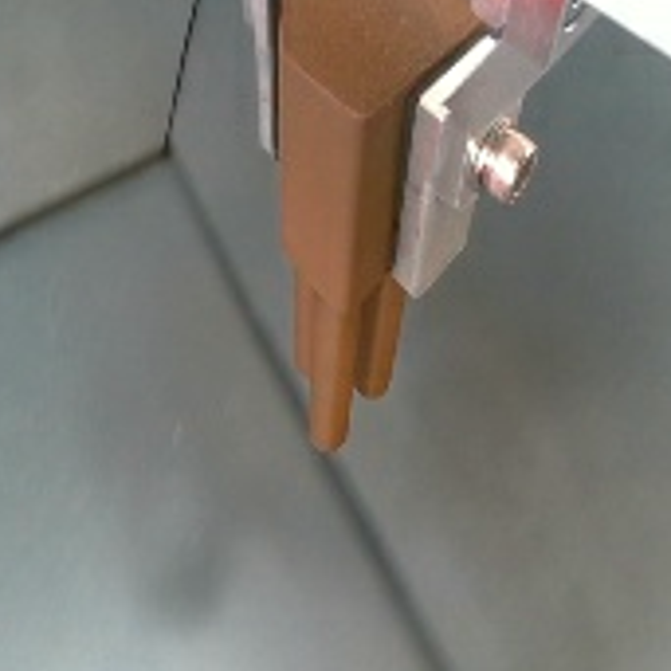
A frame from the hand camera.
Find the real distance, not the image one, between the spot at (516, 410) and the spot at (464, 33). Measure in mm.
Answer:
135 millimeters
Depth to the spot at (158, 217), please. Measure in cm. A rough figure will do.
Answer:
35 centimeters
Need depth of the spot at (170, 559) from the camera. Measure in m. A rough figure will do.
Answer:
0.26 meters
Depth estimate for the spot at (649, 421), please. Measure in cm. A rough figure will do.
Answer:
21 centimeters
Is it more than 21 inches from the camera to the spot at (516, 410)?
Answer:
No
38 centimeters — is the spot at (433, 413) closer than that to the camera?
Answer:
Yes
